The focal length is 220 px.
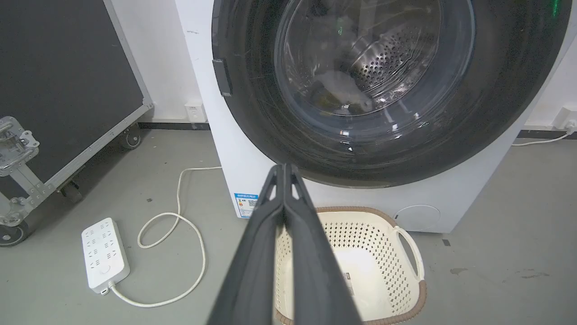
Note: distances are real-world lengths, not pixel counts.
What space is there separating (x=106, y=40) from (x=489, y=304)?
155.2 centimetres

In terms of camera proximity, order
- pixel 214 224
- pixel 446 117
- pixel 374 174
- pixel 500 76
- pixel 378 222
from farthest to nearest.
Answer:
pixel 214 224 > pixel 378 222 > pixel 374 174 > pixel 446 117 > pixel 500 76

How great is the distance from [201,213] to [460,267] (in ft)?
2.630

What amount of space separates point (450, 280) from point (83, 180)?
1404mm

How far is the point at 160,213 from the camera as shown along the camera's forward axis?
2.499ft

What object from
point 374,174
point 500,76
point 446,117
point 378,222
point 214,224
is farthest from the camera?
point 214,224

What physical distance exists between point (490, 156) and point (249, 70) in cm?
52.4

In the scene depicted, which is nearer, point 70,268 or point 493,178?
point 70,268

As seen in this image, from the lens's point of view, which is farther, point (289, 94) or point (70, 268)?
point (70, 268)

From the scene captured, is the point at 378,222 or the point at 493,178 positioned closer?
the point at 378,222

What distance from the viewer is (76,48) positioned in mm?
731

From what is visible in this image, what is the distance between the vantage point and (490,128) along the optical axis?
0.357 meters

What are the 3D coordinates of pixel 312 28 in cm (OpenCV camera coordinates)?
(4.0, -25.0, 37.5)

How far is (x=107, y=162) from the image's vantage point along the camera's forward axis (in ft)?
3.307

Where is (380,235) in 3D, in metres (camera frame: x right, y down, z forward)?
(0.230, 0.163, 0.549)

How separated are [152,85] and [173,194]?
0.625 m

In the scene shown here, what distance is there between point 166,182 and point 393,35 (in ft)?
2.953

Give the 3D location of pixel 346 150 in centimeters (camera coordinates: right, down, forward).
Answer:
(11.8, -4.3, 44.7)

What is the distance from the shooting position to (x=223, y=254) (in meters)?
0.632

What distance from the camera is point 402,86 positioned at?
0.415 meters

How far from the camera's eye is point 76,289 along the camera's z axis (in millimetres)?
569

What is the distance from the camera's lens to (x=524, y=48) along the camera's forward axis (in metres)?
0.284

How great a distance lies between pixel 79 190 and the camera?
0.830m
